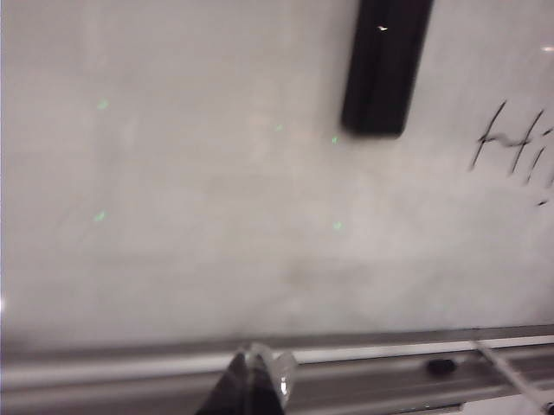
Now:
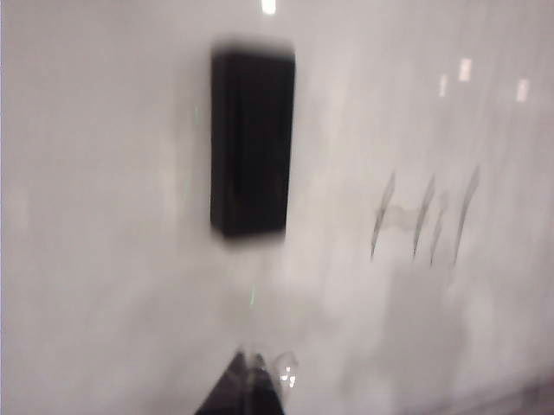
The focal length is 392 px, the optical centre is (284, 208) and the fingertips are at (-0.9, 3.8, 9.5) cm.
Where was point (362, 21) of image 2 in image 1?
out of view
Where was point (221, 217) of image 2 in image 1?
[353, 112]
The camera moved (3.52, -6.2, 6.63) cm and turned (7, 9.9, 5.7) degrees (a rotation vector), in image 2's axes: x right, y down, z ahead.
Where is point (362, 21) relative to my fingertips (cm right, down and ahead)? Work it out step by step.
In image 1: out of view, so can't triangulate
Depth: about 28.7 cm
Right of the camera = (x - centre x) * depth / focal length = (362 - 284) * 28.7 / 392 = 5.7 cm
Down from the camera = (y - centre y) * depth / focal length = (21 - 208) * 28.7 / 392 = -13.7 cm
Offset = (right, down, depth) - fingertips = (5.7, -13.7, 28.7) - (-0.9, 3.8, 9.5) = (6.6, -17.5, 19.2) cm
Would the fingertips close on that exact spot? no
